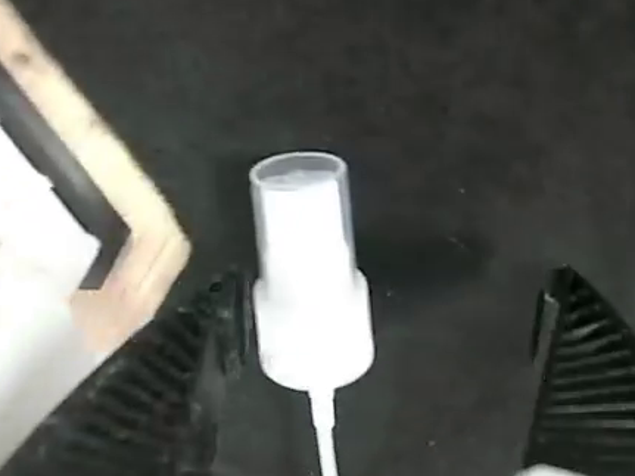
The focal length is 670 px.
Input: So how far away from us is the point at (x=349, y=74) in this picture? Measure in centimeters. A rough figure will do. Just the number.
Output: 12
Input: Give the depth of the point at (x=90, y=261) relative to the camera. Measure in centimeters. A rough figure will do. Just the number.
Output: 14
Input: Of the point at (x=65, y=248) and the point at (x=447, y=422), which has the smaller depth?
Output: point at (x=65, y=248)
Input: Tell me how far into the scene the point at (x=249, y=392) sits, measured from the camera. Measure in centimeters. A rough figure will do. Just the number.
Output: 16
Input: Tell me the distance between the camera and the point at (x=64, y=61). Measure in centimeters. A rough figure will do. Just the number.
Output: 12
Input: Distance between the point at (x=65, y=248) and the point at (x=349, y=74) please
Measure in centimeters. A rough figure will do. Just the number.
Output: 7
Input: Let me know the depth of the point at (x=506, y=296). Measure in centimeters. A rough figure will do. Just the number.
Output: 14
